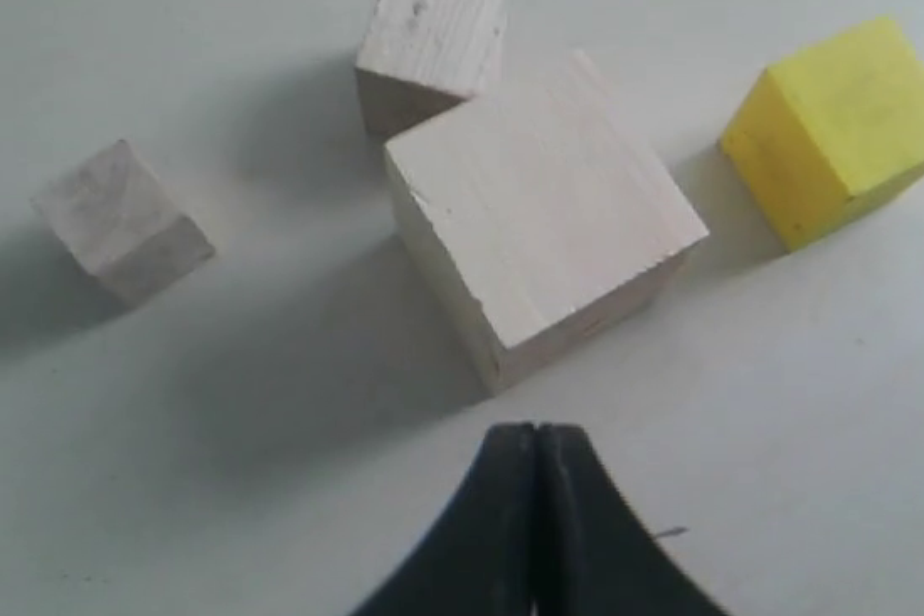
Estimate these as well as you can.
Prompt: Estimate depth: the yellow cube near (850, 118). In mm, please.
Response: Its depth is about 314 mm.

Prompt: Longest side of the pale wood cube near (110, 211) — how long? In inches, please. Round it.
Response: 2 in.

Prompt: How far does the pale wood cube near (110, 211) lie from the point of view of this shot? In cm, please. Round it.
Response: Somewhere near 30 cm.

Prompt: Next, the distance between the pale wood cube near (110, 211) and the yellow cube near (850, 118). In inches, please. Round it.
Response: Best guess: 11 in.

